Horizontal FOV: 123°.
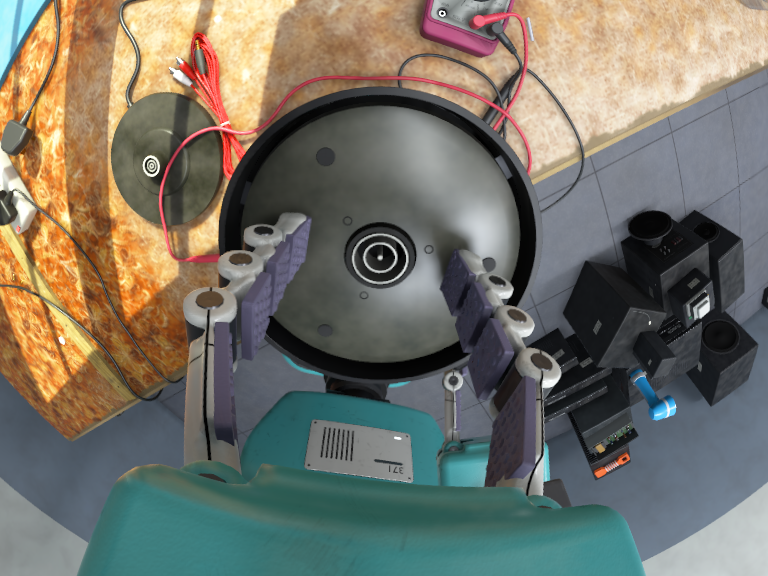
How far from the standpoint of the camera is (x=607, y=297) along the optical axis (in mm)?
1057

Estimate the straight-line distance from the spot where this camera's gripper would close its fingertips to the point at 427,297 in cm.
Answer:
3.7

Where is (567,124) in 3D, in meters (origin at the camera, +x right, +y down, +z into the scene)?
(0.186, -0.166, 0.305)

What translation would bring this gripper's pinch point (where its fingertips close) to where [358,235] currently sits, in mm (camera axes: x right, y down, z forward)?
(-9, -15, 6)

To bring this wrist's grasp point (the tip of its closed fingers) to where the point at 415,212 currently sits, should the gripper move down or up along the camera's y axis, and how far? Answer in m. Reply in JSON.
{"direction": "up", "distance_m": 0.025}

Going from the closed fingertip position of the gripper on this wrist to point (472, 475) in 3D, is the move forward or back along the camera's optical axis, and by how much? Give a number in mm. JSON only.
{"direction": "forward", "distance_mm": 77}

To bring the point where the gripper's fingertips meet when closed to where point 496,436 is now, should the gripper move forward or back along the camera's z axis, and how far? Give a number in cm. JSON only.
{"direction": "back", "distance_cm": 5.7}

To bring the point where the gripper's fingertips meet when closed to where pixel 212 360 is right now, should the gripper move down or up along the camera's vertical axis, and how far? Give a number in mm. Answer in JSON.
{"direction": "down", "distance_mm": 24}

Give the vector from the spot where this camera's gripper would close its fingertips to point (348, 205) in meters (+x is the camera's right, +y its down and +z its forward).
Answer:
(-0.013, -0.028, 0.002)

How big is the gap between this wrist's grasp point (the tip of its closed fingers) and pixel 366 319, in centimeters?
4.1

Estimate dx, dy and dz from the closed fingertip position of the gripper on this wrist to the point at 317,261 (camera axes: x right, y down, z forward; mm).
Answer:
(-29, -5, 15)

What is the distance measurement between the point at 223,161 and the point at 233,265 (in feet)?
0.875

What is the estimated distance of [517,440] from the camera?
7.7cm

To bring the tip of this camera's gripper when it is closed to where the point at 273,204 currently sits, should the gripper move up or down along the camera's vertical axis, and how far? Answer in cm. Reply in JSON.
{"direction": "up", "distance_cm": 2.9}

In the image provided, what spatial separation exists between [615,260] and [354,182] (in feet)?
4.663

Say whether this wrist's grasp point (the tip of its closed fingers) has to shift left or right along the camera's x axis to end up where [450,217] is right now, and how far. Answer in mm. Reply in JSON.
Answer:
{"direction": "right", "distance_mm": 32}

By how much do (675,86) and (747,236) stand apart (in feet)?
5.715

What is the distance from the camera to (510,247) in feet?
0.531

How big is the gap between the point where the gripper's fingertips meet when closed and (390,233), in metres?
0.019

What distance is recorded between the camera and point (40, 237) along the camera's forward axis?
0.354 meters
